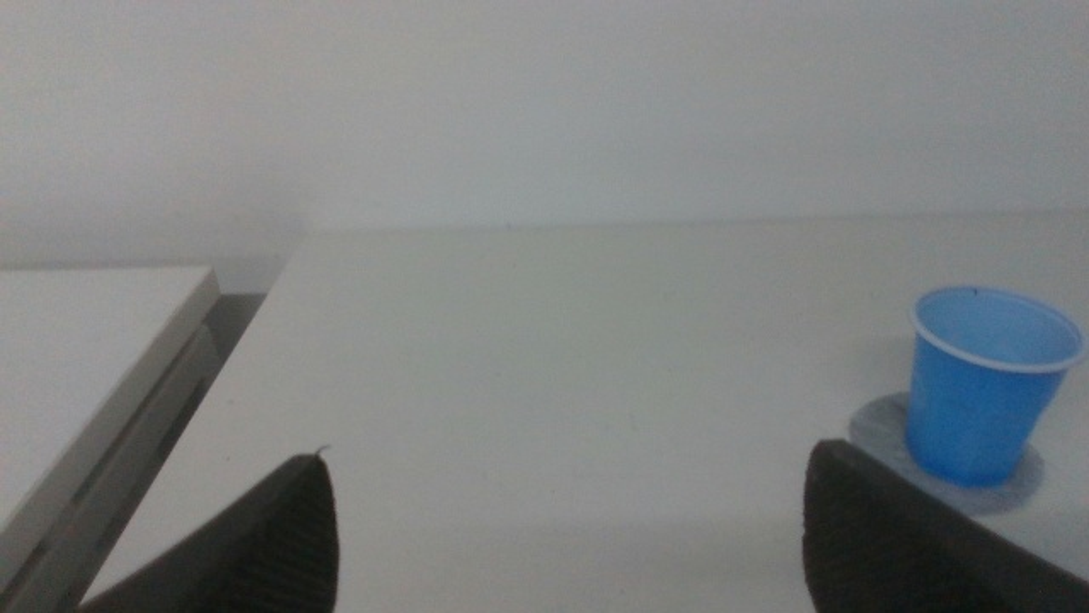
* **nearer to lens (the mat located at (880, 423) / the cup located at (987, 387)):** cup
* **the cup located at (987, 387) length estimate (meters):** 0.092
